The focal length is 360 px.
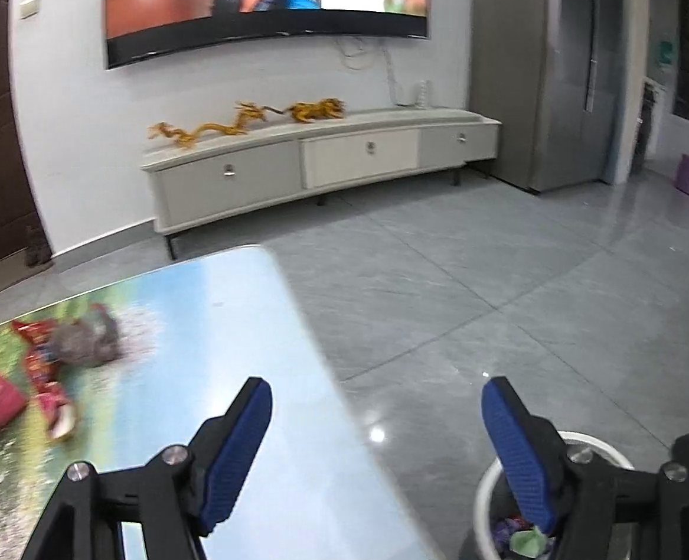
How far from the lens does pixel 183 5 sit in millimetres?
1025

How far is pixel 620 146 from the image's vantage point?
6.191 feet

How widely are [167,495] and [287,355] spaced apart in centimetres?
23.9

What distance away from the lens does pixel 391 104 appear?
1769 mm

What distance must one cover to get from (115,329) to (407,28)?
1.862 m

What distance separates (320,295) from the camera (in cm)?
113.0

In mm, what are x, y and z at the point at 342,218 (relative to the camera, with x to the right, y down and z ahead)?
(-12, -267, 1579)

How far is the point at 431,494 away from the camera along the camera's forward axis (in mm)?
586

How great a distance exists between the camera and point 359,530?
0.572 ft

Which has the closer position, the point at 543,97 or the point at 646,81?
the point at 543,97

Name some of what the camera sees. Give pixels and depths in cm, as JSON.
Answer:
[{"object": "grey tiled floor", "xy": [501, 272], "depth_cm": 118.7}, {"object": "picture-printed tabletop", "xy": [277, 478], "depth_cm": 20.5}, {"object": "grey refrigerator", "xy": [548, 59], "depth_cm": 136.4}, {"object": "low white cabinet", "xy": [324, 165], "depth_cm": 149.3}, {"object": "grey crumpled wad", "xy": [85, 339], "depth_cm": 27.6}, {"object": "golden dragon ornament", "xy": [218, 127], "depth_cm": 135.5}]

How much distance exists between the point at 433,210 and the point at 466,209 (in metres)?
0.166

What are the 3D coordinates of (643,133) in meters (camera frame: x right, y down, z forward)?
(2.607, -1.339, 2.205)

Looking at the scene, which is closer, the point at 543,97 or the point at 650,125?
the point at 543,97

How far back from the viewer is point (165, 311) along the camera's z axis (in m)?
0.350

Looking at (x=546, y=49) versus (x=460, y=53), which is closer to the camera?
(x=546, y=49)

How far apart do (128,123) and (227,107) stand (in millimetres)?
449

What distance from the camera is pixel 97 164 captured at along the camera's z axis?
1.256 m
